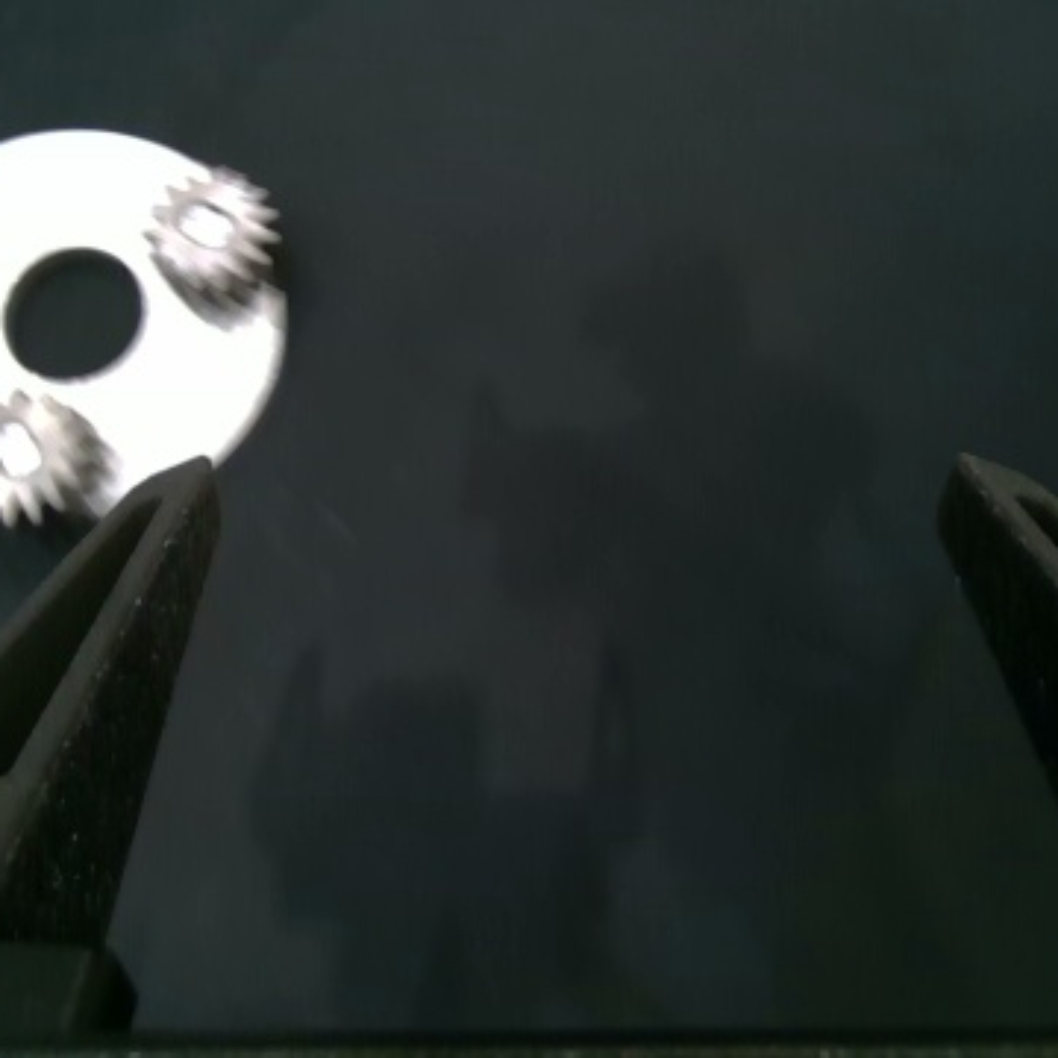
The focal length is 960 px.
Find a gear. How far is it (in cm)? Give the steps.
Position in the image: (30, 471)
Opposite edges: (22, 518), (46, 397)
Span in pixels = sqrt((46 - 22)**2 + (518 - 397)**2) = 123 px
Physical span ~ 3.8 cm
Distance from the camera = focal length * physical span / span in pixels = 960 * 3.8 / 123 = 29.7 cm
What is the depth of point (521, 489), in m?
0.339
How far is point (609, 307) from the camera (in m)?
0.350
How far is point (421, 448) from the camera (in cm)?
33.8
